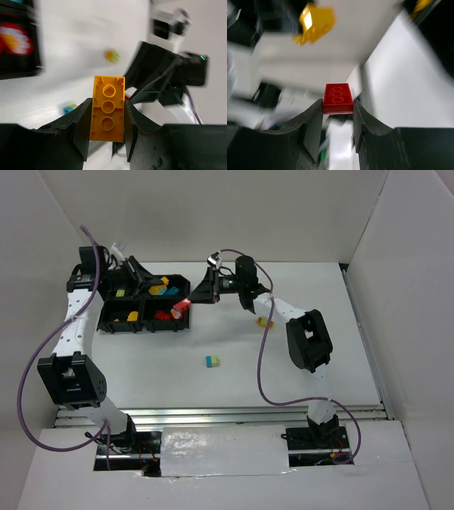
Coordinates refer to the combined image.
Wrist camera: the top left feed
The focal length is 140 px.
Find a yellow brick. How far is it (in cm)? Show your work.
Location: (107, 115)
Endpoints: (106, 141), (109, 76)
Size in the image = √((109 - 106)² + (141 - 76)²) = 65 px
Real size ≈ 6.2 cm
Depth = focal length · real size / size in the image = 140 · 6.2 / 65 = 13.4 cm
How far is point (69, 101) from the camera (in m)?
0.455
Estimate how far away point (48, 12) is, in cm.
35.7
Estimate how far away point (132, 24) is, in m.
0.707
